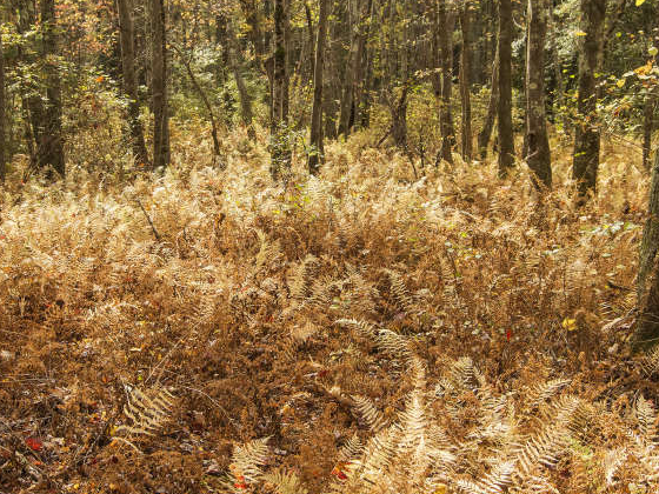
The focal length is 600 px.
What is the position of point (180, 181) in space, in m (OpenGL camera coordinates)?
(-2.43, 1.07, -9.59)

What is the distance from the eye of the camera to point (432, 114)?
1964 cm

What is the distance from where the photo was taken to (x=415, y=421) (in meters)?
3.58

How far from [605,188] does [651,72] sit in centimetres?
412

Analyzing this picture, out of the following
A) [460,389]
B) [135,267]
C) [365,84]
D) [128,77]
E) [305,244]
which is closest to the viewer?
[460,389]

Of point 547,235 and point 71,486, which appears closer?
point 71,486

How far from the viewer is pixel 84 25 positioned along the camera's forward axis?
20265 millimetres

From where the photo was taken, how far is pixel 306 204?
774 cm

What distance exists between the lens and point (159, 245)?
6.66 metres

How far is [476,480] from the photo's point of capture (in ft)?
12.0

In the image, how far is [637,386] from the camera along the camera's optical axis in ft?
14.9

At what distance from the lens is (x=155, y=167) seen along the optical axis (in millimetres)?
12248

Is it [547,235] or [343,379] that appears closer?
[343,379]

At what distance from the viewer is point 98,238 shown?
683 cm

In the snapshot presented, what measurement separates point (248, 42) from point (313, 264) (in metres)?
27.1

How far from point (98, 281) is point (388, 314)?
293 centimetres

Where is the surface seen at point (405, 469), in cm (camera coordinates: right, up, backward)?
(41, -122, -341)

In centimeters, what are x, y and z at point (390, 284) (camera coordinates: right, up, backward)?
(64, -39, -649)

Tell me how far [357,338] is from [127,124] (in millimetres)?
9422

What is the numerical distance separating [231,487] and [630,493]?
217 cm

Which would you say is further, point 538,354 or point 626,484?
point 538,354

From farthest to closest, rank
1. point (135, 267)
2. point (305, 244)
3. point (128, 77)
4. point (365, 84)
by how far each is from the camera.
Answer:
1. point (365, 84)
2. point (128, 77)
3. point (305, 244)
4. point (135, 267)

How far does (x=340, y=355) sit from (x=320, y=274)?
4.81ft
